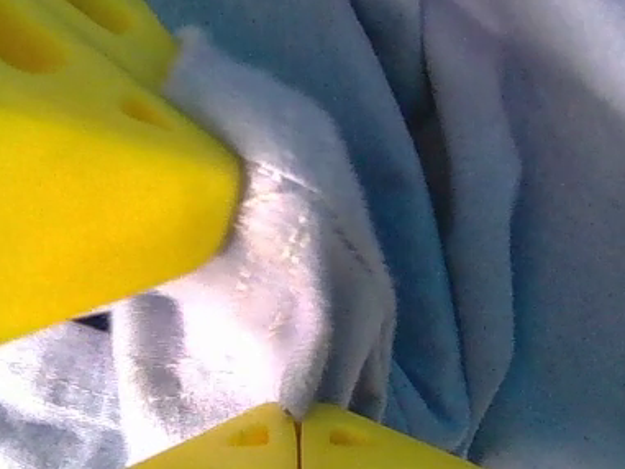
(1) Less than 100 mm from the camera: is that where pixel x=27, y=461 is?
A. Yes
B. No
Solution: B
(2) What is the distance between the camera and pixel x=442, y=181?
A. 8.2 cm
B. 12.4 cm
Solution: B
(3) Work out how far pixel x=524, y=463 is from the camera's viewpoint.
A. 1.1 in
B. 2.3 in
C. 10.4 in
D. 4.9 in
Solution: D
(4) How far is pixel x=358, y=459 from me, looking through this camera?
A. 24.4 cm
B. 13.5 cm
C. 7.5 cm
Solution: C
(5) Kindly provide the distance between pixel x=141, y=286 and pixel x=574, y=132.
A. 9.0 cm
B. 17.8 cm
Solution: A
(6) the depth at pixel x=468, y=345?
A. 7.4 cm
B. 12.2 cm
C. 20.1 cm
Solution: B
